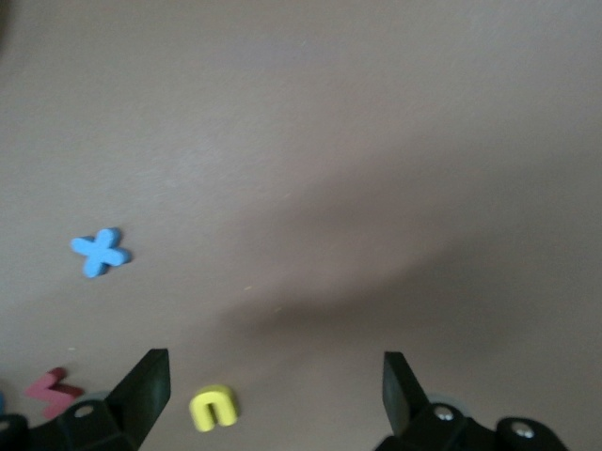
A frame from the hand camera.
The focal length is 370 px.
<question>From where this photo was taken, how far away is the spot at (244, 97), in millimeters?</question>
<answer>204</answer>
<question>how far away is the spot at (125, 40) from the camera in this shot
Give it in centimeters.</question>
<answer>20.2</answer>
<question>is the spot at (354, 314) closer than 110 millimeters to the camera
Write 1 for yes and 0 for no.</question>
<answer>0</answer>
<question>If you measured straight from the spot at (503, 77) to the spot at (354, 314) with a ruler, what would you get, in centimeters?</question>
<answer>15.9</answer>
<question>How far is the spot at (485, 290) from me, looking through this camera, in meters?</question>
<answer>0.215</answer>
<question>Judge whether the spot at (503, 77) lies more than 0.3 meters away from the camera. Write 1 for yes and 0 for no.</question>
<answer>0</answer>
